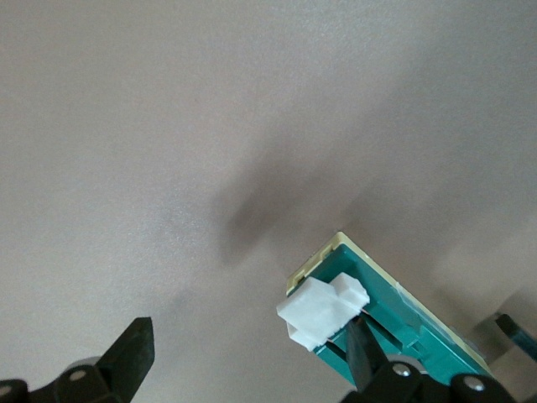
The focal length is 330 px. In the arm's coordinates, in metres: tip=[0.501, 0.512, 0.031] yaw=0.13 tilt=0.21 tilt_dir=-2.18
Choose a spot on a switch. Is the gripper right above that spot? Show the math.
Switch: pixel (394, 323)
Spot straight below the gripper: (259, 288)
Offset right in the image ~ 0.067 m
Offset up in the image ~ 0.012 m, after correcting for the viewing angle (in raw pixels, the point is below the landing spot)
Image right, in the arm's axes = (cos(yaw), sin(yaw)) = (cos(0.13), sin(0.13)) = (0.992, 0.130)
Image up, in the arm's axes = (-sin(yaw), cos(yaw)) = (-0.130, 0.992)
Move = offset right * image right + offset up * image up = 0.067 * (0.992, 0.130) + 0.012 * (-0.130, 0.992) = (0.065, 0.021) m
Goal = tip + move = (0.501, 0.512) + (0.065, 0.021) = (0.566, 0.533) m
Length of the move = sqrt(0.065**2 + 0.021**2) = 0.068 m
Lined up (within 0.02 m)? 0.068 >= 0.02, so no
